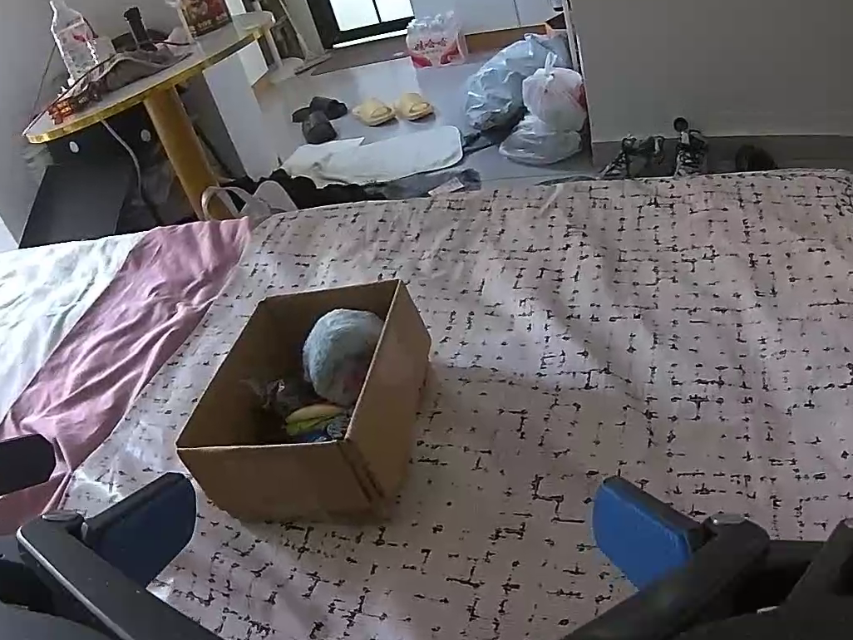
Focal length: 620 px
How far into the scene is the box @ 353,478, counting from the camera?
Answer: 43.7 centimeters
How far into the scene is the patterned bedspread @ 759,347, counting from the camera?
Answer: 51.9 centimeters
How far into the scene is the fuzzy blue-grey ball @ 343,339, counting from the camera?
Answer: 54.1 centimeters
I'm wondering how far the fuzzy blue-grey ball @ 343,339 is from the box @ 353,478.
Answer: 14.4 centimeters
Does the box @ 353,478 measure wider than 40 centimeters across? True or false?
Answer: false
